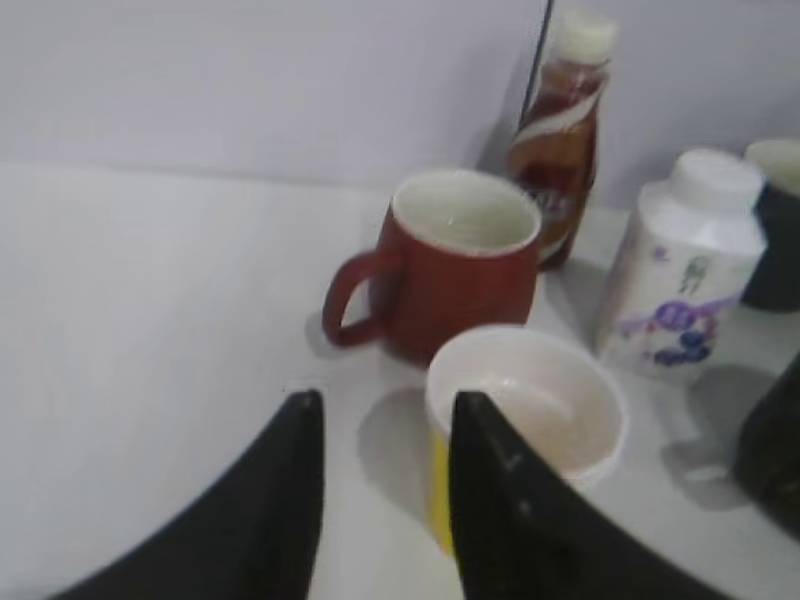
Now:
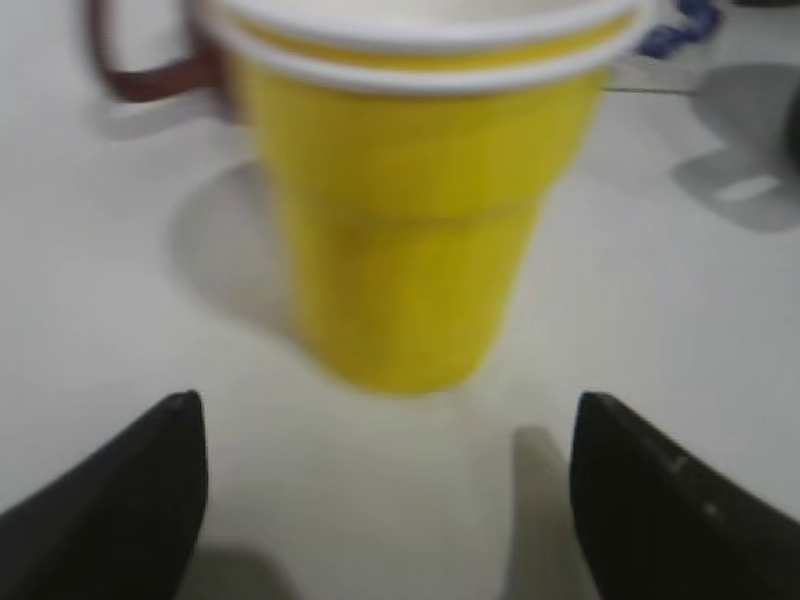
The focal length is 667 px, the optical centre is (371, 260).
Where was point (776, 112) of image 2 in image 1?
[742, 413]
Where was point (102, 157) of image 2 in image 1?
[321, 374]
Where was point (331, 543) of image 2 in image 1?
out of view
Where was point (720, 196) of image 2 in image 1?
[687, 476]
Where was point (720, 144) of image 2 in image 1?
[698, 434]
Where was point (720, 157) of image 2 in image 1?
[695, 445]
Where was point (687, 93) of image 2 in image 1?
[686, 386]
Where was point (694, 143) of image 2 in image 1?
[681, 429]
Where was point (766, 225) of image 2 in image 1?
[709, 504]
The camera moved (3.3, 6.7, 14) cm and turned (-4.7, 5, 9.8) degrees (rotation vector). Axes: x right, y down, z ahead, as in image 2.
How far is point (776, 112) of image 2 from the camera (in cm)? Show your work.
Same point in image 1: (742, 413)
Lens distortion: small
Corrected for the turn = (742, 413) rotated by (4.7, -5, -9.8) degrees = (680, 295)
Parallax in y = 295 - 112 = 183 px
Pixels from centre = 295 - 260 = 35 px
Depth = (focal length * move down - pixels from centre * move ahead) / parallax = (667 * 6.7 - 35 * 14) / 183 = (4468.9 - 490) / 183 = 3978.9 / 183 = 21.7 cm
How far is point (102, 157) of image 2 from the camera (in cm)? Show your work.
Same point in image 1: (321, 374)
Lens distortion: small
Corrected for the turn = (321, 374) rotated by (4.7, -5, -9.8) degrees = (279, 331)
Parallax in x = 279 - 102 = 177 px
Pixels from centre = 279 - 371 = -92 px
Depth = (focal length * move right - pixels from centre * move ahead) / parallax = (667 * 3.3 - (-92) * 14) / 177 = (2201.1 - (-1288)) / 177 = 3489.1 / 177 = 19.7 cm
